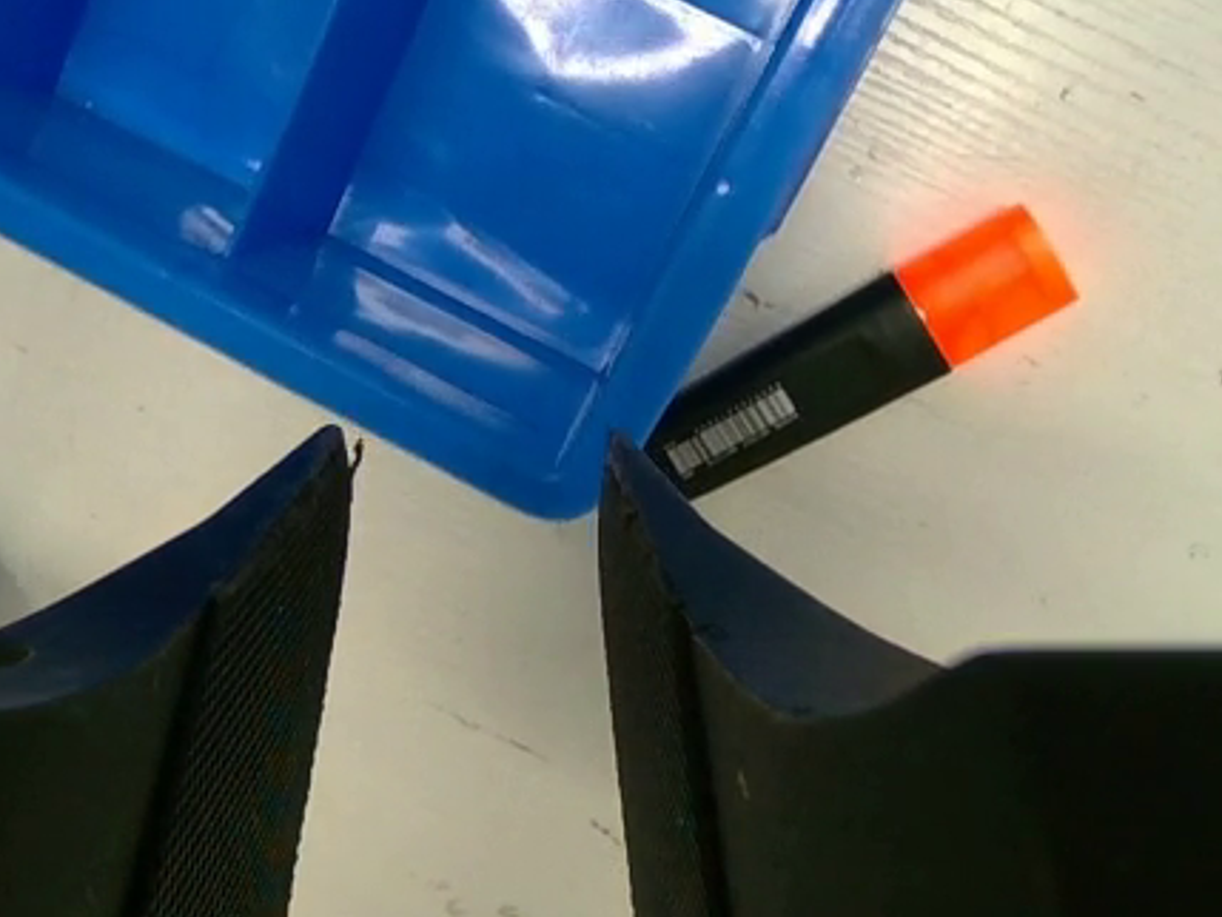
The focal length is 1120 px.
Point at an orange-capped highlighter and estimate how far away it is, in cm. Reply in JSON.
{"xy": [912, 326], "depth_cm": 25.3}
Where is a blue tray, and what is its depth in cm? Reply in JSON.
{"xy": [400, 1], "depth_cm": 25.5}
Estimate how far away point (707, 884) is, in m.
0.065
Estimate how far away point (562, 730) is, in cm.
30.3
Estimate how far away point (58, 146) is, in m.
0.248
